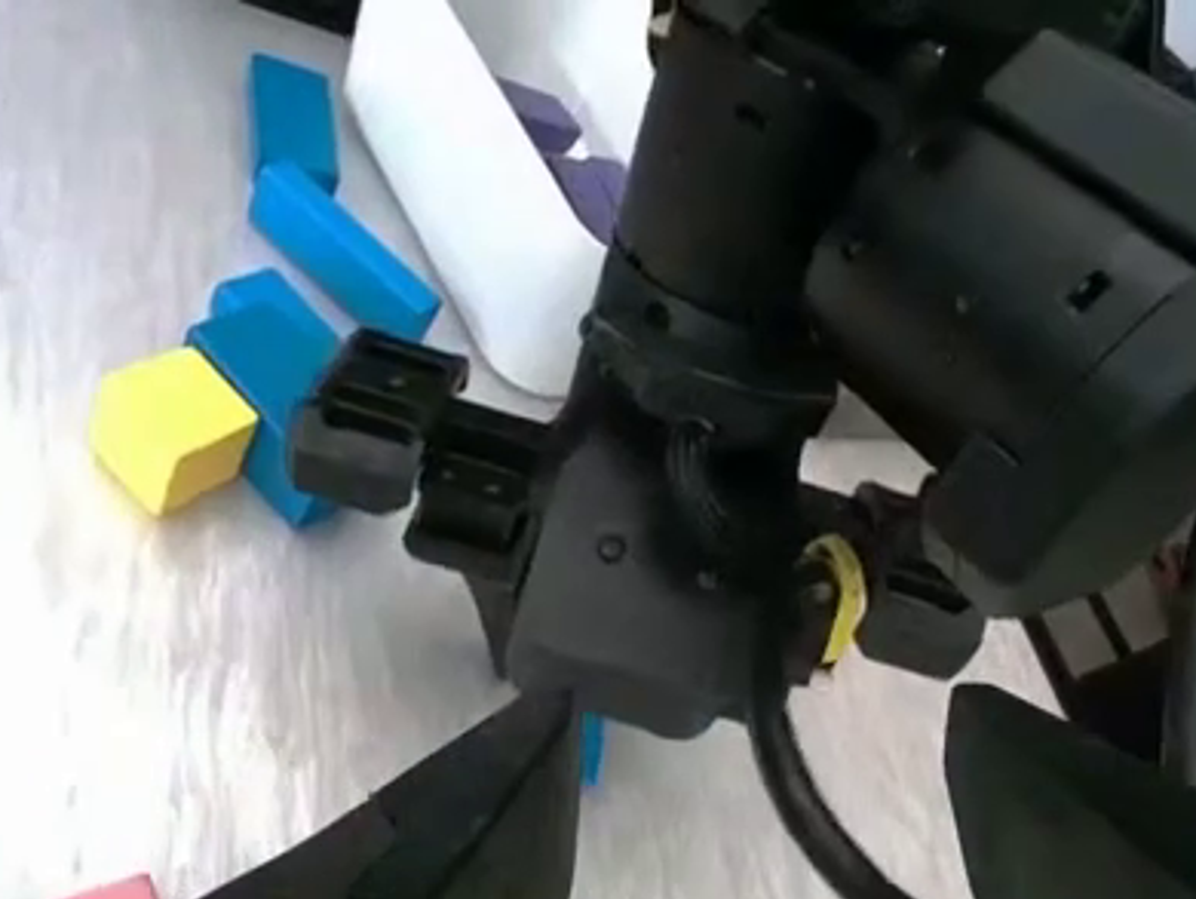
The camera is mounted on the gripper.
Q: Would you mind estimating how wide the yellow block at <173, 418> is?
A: The real-world width of the yellow block at <173, 418> is close to 41 millimeters.
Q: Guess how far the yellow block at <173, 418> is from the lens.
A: The image puts the yellow block at <173, 418> at a depth of 271 millimeters.
